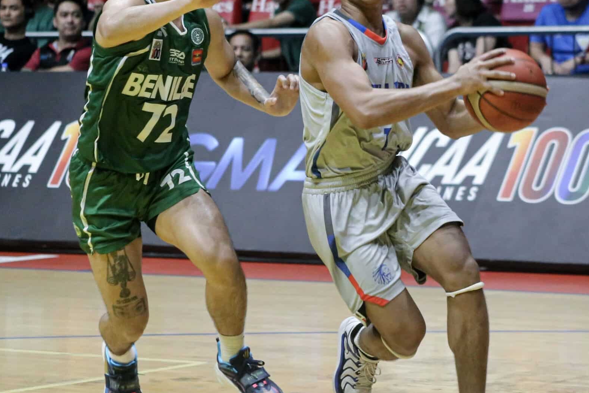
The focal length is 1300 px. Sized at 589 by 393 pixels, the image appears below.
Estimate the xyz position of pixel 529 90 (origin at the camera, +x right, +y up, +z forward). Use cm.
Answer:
(84, 38, 461)

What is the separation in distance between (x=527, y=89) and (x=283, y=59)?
291 inches

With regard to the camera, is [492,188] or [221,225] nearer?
[221,225]

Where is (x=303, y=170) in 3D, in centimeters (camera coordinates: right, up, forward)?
(7, 21, 1055)

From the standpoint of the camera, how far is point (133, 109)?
211 inches

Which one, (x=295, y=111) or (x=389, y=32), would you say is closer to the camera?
(x=389, y=32)

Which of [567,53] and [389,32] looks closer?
[389,32]

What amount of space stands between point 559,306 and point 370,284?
3.80m

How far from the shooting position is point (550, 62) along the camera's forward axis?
10.7m

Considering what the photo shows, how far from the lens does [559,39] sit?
10.8 metres

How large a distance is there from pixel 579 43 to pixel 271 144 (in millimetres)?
2699

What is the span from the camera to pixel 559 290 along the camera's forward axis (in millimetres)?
9328

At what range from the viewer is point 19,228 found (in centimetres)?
1163

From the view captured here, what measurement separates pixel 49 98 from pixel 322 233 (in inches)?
272

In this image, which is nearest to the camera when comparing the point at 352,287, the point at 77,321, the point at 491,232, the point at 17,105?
the point at 352,287

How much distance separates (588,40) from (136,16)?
6.60m

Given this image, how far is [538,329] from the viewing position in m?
7.73

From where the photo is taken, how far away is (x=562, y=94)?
10054mm

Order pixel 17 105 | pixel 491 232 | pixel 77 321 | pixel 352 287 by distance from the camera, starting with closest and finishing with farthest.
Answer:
pixel 352 287 < pixel 77 321 < pixel 491 232 < pixel 17 105

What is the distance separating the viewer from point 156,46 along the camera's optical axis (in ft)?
17.5

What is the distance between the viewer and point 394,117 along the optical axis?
187 inches

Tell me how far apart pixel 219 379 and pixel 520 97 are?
5.86ft

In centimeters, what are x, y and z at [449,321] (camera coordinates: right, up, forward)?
(59, -47, 494)
